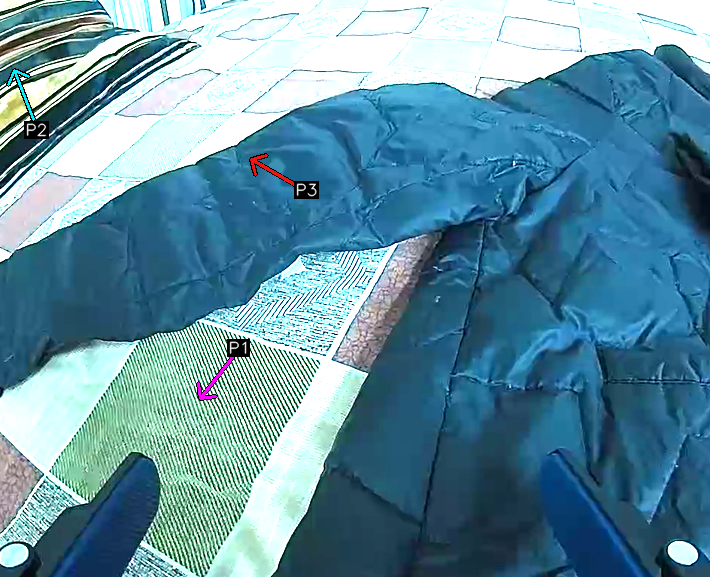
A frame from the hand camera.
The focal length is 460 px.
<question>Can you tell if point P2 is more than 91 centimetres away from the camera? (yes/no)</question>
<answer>no</answer>
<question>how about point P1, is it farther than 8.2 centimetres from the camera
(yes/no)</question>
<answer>yes</answer>
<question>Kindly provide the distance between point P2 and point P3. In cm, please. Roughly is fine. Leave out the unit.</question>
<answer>45</answer>
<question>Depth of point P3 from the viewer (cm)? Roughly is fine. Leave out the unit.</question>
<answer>28</answer>
